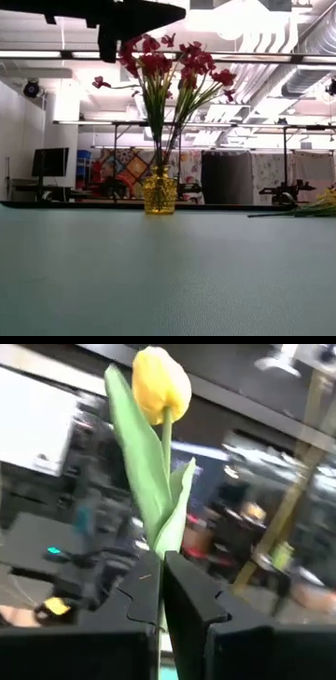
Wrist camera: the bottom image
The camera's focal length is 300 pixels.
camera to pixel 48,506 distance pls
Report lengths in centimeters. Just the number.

330.0

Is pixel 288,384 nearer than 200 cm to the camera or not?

No

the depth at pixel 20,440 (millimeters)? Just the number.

2940

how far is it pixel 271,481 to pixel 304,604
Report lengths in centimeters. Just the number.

169.8

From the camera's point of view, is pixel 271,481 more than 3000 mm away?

Yes

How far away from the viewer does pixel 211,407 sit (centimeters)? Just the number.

371.7

